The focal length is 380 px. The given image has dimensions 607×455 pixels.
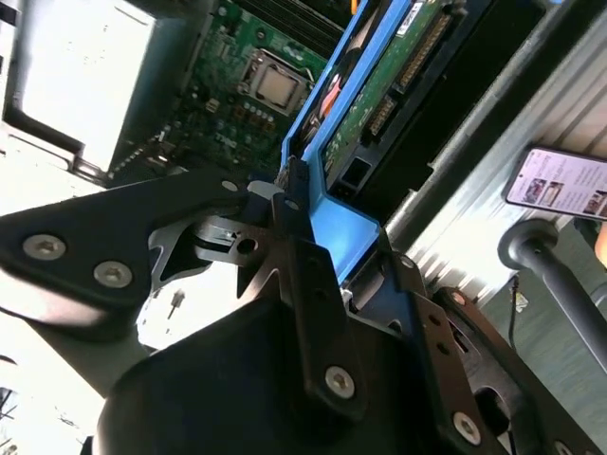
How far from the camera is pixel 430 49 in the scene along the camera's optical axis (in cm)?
10.9

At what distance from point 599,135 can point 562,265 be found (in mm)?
165

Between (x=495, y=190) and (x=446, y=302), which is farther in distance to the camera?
(x=495, y=190)

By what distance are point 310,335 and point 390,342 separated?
1.07 inches

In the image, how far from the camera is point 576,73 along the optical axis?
41.7 centimetres

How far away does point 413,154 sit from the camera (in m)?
0.122

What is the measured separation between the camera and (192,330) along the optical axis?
613 mm

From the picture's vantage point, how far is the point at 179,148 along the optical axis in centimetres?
42.4

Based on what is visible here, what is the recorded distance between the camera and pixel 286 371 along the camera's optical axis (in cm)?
6.8

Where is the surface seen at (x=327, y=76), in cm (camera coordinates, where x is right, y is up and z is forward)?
(1.5, 8.7, 22.0)

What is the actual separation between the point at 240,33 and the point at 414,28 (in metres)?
0.317

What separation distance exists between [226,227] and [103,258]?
0.037m

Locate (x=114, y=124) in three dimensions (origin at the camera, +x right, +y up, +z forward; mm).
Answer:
(-147, 79, 292)

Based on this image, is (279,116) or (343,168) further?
(279,116)

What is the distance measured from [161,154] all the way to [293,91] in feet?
0.525

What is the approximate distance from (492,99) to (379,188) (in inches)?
7.78

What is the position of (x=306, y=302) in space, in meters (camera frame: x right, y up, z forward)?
(0.001, -0.016, 0.077)

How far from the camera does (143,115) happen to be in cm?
33.9

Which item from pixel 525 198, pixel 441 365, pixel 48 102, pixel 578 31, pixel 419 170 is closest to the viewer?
pixel 441 365

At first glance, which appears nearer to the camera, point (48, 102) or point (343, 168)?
point (343, 168)

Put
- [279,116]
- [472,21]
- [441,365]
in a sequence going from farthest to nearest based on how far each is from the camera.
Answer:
1. [279,116]
2. [472,21]
3. [441,365]

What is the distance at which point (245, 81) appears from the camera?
1.339 ft

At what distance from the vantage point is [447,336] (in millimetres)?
90
